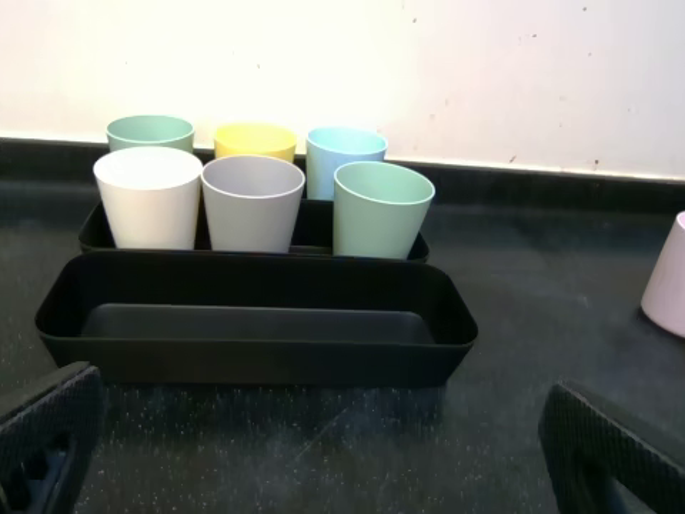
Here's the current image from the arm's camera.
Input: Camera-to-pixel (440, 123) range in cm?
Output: 52.7 cm
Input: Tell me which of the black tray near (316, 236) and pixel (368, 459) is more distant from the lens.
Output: The black tray near (316, 236)
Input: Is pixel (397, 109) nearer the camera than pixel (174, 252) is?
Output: No
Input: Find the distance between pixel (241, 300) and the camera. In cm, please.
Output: 34.5 cm
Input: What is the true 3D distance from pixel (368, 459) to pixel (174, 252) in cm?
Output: 18.5 cm
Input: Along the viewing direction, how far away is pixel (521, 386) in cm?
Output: 32.5 cm
